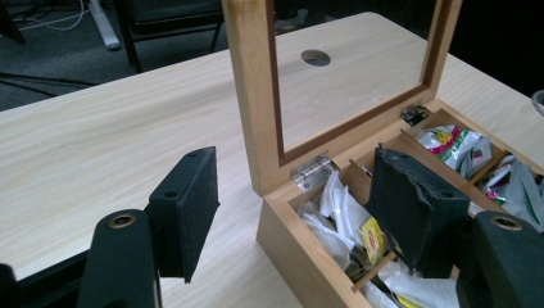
depth of the surface at (264, 253)
a) 24.5 cm
b) 40.7 cm
a
What distance is the surface at (399, 82) from the camera at?
a) 17.0 cm
b) 59.7 cm
c) 25.9 cm
d) 39.3 cm
c
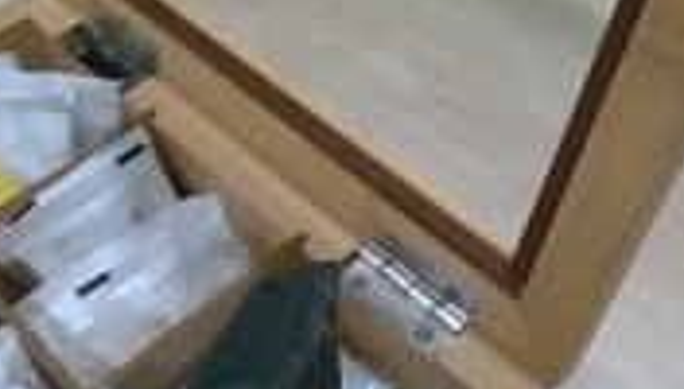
depth of the surface at (542, 99)
a) 34.0 cm
b) 19.6 cm
b
What distance is the surface at (134, 383) from the camera at?
a) 10.0 cm
b) 21.6 cm
c) 46.9 cm
b
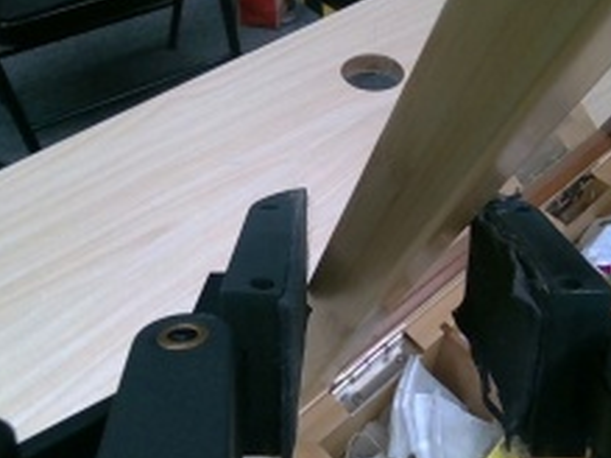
depth of the surface at (166, 381)
a) 1.7 cm
b) 6.4 cm
c) 3.3 cm
d) 0.8 cm
b
What distance is the surface at (68, 46) from the camera at?
a) 255.7 cm
b) 158.3 cm
c) 412.9 cm
b
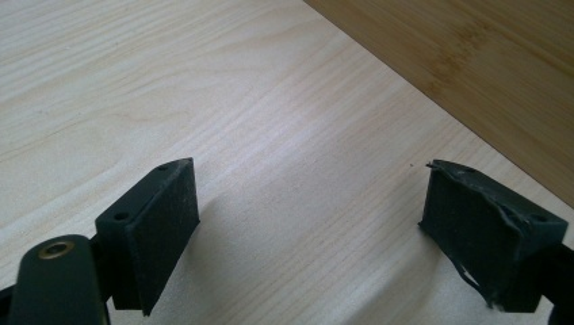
depth of the surface at (433, 41)
a) 18.0 cm
b) 11.0 cm
c) 29.7 cm
b
What distance is the surface at (482, 156) from the camera at?
a) 2.8 cm
b) 11.2 cm
c) 5.6 cm
b
